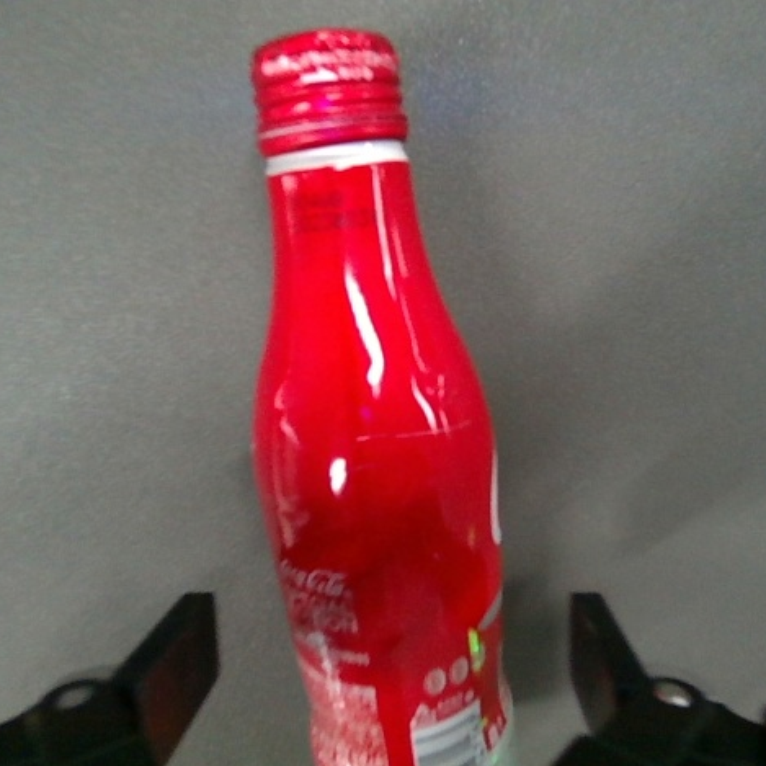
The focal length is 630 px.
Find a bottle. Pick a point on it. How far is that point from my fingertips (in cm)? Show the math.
Where the fingertips would meet: at (386, 607), depth ≈ 15.5 cm
Bottle: at (373, 422), depth ≈ 11.6 cm
Ahead = object depth - fingertip depth = 11.6 - 15.5 = -3.9 cm
Right of the fingertips ≈ 0.0 cm
Down from the fingertips ≈ -4.8 cm
Straight-line distance = √(ahead² + right² + down²) = √((-3.9)² + 0.0² + (-4.8)²) = 6.2 cm
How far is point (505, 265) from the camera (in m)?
0.15
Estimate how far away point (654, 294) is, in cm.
15.8
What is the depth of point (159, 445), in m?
0.16
